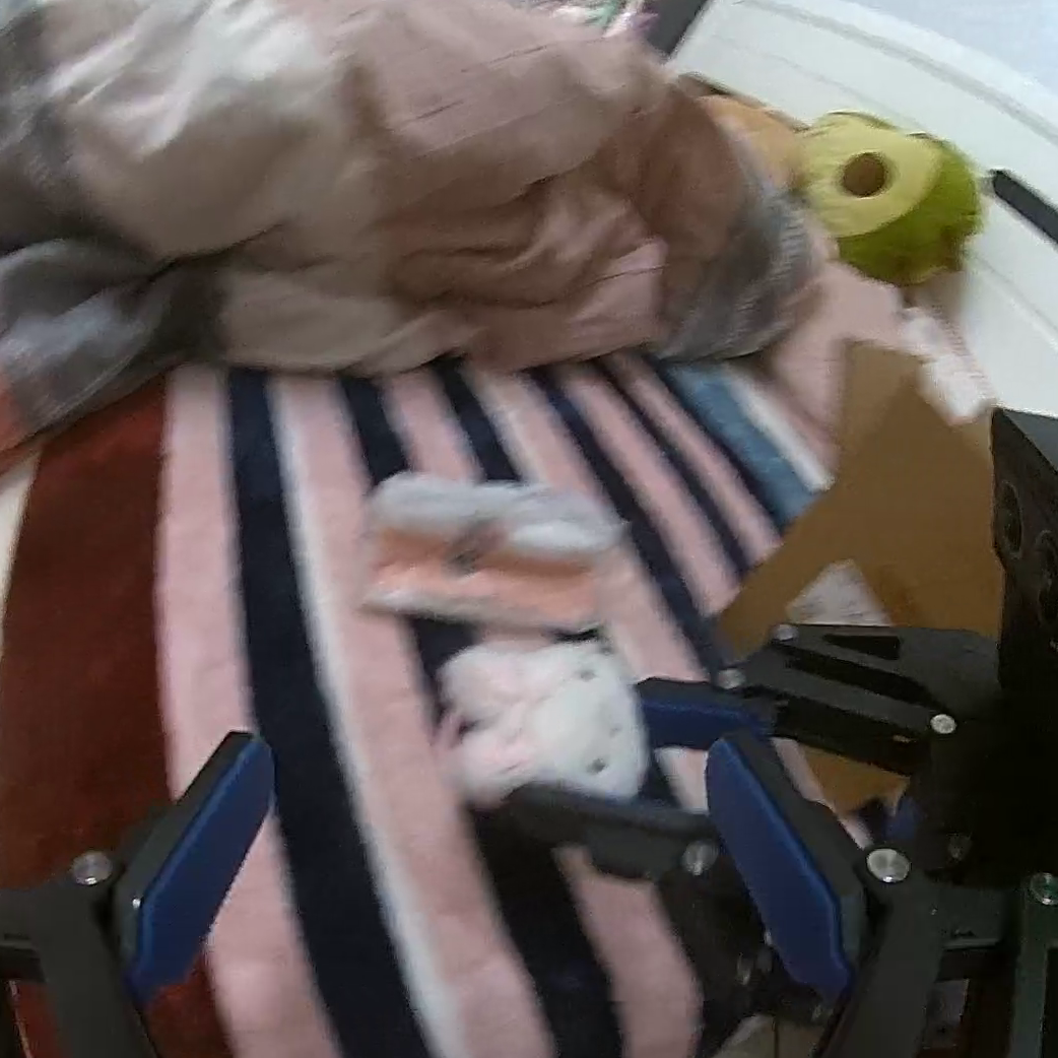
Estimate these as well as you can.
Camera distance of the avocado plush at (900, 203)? approx. 55.2 cm
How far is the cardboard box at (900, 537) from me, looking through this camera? approx. 22.5 cm
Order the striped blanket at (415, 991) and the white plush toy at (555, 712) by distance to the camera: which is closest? the white plush toy
